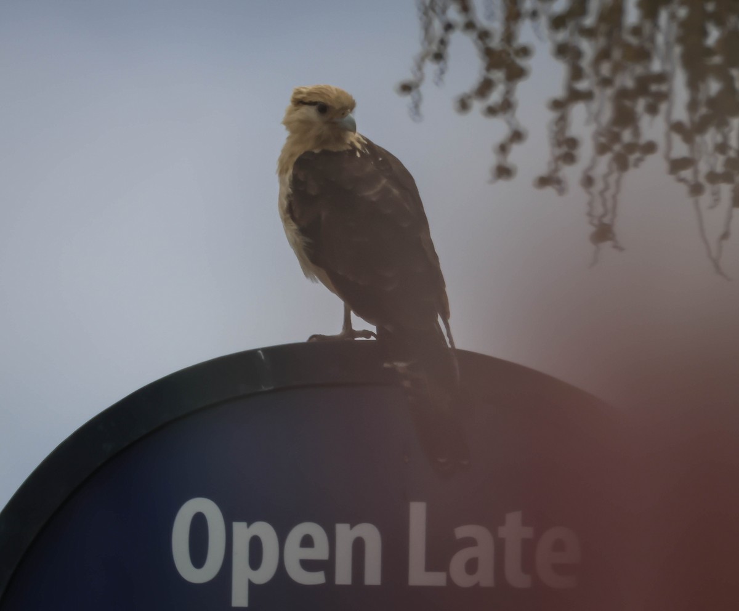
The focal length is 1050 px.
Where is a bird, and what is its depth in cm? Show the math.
Location: (372, 254)
Opposite edges: (298, 88), (463, 460)
Span in pixels = sqrt((463 - 298)^2 + (460 - 88)^2) = 407 px
Physical span ≈ 39.0 cm
Distance = focal length * physical span / span in pixels = 1050 * 39.0 / 407 = 100.6 cm
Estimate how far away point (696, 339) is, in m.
0.975
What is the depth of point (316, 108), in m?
1.004
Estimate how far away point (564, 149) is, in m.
0.970
